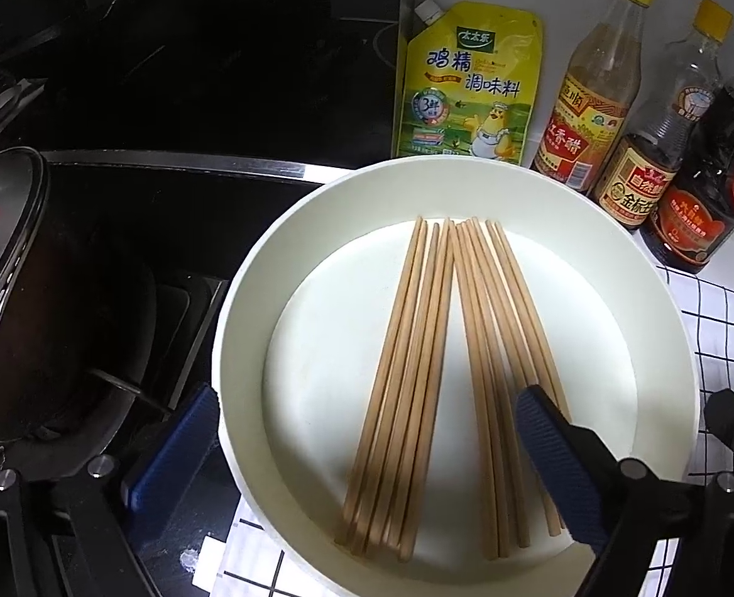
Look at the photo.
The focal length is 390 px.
> Compute the depth of the spot at pixel (x=543, y=221) in camera coordinates. Report lengths in inches. No need to be exact. Number only.
11
> Is the spot at pixel (x=274, y=214) farther from the camera than the spot at pixel (x=164, y=463), or is it the other way around?
spot at pixel (x=274, y=214)
> Tell me whether the spot at pixel (x=344, y=233) is closer to the camera than the spot at pixel (x=73, y=368). (Y/N)
N
> Along the viewing direction, how far away is the spot at pixel (x=664, y=182)? Report lengths in inches. No need to be exact. Number only.
10
> The spot at pixel (x=163, y=575) — depth? Report lengths in inches. No need to be exact. Number only.
7
